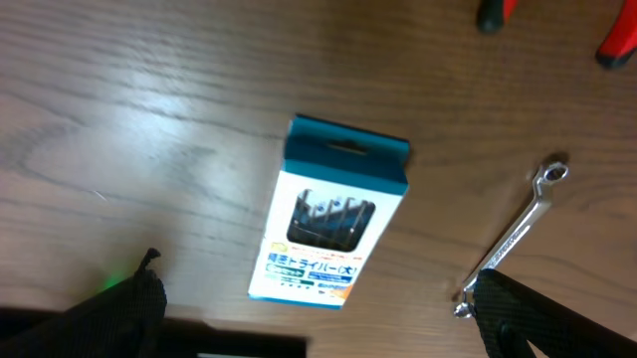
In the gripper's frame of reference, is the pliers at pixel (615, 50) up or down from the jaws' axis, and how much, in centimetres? 6.2 centimetres up
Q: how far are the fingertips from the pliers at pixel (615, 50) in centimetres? Around 19.4 centimetres
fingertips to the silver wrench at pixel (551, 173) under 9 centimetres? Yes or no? No
